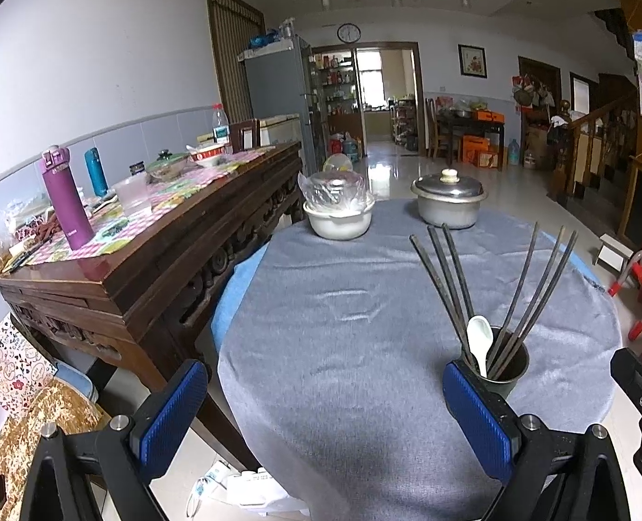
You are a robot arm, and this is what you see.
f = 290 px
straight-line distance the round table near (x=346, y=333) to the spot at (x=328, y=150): 3736 millimeters
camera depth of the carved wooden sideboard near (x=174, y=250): 429 millimeters
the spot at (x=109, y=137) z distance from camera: 1122 millimeters
